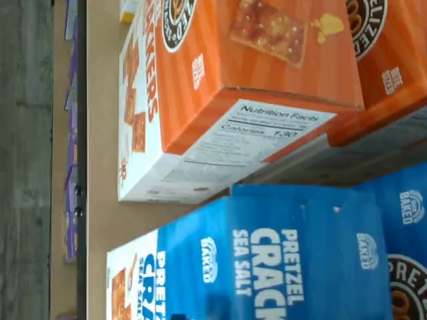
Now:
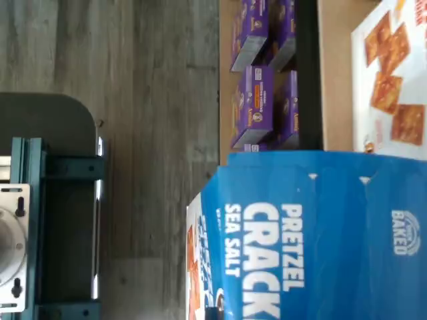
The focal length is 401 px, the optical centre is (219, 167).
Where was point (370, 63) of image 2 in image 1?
[124, 80]
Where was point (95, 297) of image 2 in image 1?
out of view
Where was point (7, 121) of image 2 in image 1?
out of view
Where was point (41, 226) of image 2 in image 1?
out of view
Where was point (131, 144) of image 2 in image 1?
out of view
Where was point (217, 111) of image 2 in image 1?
[51, 151]
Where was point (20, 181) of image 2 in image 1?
out of view
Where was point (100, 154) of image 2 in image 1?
out of view
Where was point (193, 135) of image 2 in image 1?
[23, 178]
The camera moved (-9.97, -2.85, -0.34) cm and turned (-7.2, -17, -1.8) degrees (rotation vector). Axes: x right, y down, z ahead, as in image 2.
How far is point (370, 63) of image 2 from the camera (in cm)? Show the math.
In image 1: (124, 80)
Lens distortion: small
Without the rotation = (124, 80) rotated by (7.2, 17, 1.8) degrees = (247, 27)
Disparity in x = 247 - 370 = -123 px
Pixels from centre = 247 - 219 = 28 px
Depth = (focal length * move right - pixels from centre * move ahead) / disparity = (401 * (-9.97) - 28 * (-0.34)) / (-123) = (-3997.97 - (-9.52)) / (-123) = -3988.45 / (-123) = 32.4 cm
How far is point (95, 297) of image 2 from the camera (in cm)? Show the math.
In image 1: out of view, so can't triangulate
Estimated depth ~ 68.4 cm
